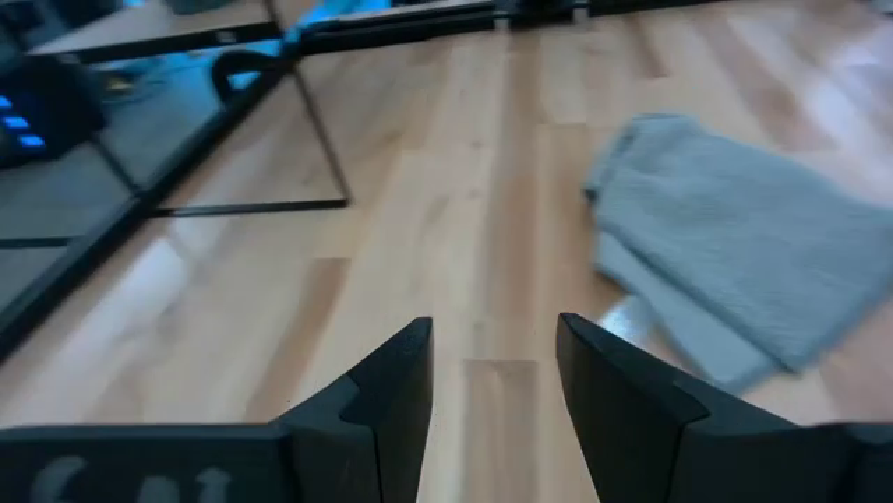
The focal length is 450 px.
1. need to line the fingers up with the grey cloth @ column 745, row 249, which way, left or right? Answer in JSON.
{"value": "right"}
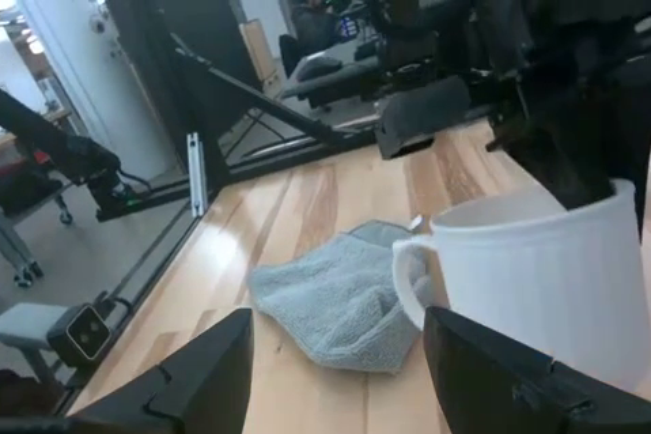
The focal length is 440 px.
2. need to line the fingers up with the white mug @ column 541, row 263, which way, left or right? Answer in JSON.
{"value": "right"}
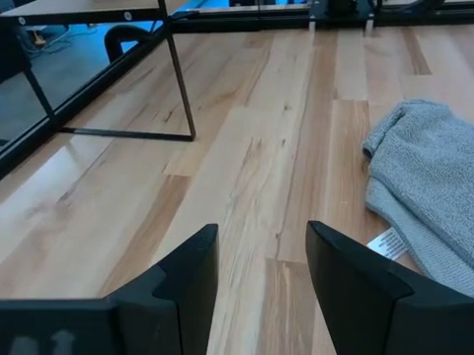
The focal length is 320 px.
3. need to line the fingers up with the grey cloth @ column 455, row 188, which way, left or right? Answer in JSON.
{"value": "right"}
